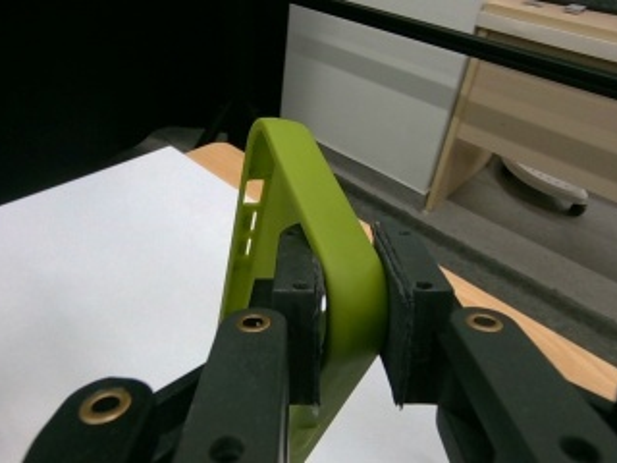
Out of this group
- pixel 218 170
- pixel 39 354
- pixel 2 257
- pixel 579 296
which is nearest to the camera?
pixel 39 354

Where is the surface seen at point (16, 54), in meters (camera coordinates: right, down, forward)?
(-0.730, -0.442, 1.039)

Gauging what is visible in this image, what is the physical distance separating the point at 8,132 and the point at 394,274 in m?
1.33

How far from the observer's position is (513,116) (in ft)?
4.17

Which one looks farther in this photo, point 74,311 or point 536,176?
point 536,176

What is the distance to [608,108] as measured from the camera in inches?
43.14

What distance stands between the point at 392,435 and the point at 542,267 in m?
1.35

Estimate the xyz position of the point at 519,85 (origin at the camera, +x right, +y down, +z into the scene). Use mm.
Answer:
(619, -427, 1217)

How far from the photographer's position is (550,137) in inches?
48.34

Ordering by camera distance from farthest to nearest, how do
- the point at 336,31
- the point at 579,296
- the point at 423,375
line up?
1. the point at 336,31
2. the point at 579,296
3. the point at 423,375

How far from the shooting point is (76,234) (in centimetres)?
48.0

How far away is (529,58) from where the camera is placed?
887 millimetres

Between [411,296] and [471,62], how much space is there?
1.39 m

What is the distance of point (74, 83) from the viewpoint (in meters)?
1.19

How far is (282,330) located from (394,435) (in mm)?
310

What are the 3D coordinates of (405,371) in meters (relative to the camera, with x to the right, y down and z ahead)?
(0.018, 0.025, 0.076)

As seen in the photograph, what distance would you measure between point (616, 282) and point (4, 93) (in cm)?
193.2

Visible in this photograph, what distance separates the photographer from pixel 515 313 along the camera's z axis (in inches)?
18.44

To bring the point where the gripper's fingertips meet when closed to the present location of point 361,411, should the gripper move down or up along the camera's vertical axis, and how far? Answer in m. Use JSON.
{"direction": "down", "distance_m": 0.142}

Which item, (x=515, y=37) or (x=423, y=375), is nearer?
(x=423, y=375)

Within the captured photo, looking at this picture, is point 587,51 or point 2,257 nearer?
point 2,257

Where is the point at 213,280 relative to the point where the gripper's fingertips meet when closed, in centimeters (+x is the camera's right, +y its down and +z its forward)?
(-11.0, 4.6, 33.0)

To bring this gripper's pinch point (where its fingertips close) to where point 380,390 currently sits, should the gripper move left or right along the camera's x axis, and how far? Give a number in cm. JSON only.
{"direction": "right", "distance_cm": 5.3}

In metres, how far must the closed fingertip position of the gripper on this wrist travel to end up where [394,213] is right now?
1.56

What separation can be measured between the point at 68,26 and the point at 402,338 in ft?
4.42

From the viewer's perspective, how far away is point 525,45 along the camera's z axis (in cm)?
111.6

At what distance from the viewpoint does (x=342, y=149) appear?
5.855 ft
